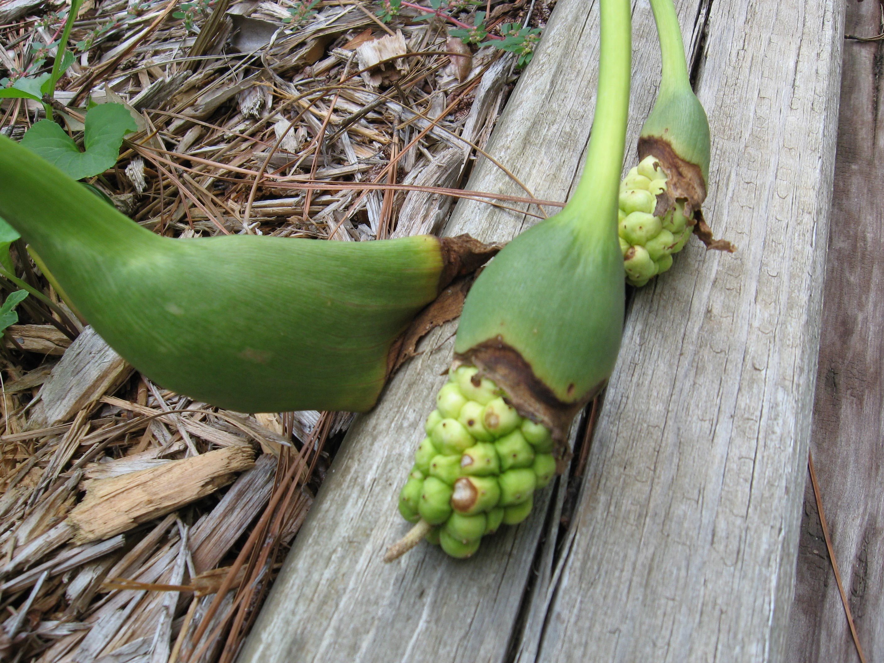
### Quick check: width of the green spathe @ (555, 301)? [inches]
1.3 inches.

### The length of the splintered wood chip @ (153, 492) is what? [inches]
2.4 inches.

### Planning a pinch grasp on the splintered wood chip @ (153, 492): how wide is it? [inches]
0.6 inches.

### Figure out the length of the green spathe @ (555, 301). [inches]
2.0 inches.

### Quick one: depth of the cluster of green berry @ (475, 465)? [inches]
5.8 inches.

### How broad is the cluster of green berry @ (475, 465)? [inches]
1.5 inches.

